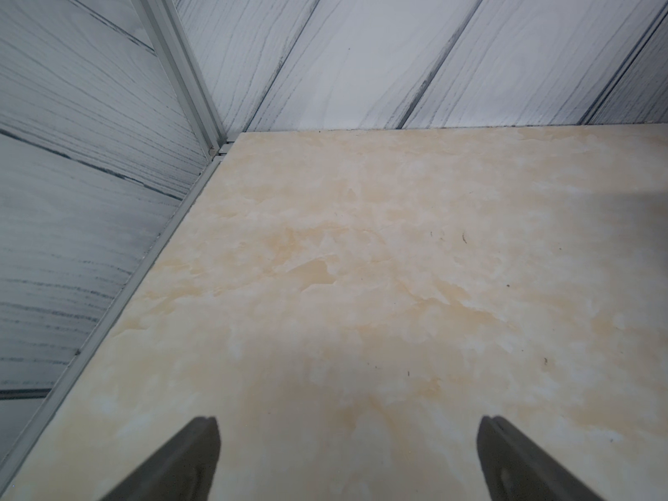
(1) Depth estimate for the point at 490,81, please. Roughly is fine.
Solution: Around 33 cm.
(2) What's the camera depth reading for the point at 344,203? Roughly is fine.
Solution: Around 28 cm.
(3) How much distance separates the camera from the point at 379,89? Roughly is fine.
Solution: Around 36 cm.
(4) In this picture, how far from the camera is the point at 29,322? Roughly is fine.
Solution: Around 22 cm.
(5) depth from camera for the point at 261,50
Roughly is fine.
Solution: Around 35 cm.
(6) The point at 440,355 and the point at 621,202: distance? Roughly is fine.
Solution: Around 23 cm.
